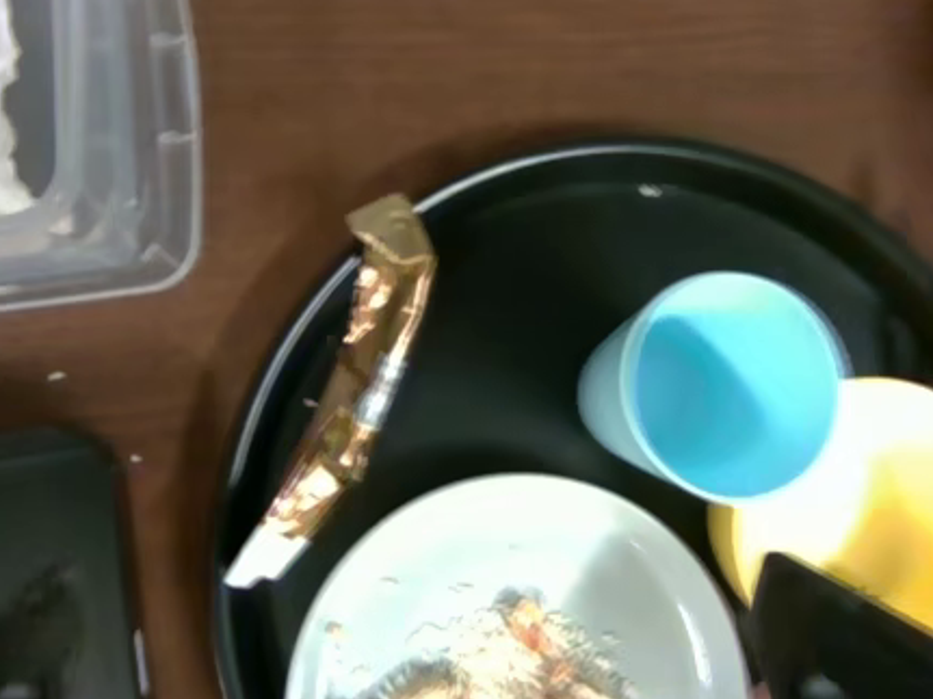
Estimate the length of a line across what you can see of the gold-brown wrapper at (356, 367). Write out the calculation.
True span ≈ 14.1 cm
Endpoints: (308, 538), (404, 197)
Span in the image = sqrt((404 - 308)^2 + (538 - 197)^2) = 354 px
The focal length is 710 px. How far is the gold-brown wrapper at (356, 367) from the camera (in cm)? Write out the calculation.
Distance from the camera = focal length * true span / span in the image = 710 * 14.1 / 354 = 28.3 cm
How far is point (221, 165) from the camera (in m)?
0.321
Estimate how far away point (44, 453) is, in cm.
29.5
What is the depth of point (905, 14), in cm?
35.7
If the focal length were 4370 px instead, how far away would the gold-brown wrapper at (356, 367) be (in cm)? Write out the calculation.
Distance from the camera = focal length * true span / span in the image = 4370 * 14.1 / 354 = 174.1 cm
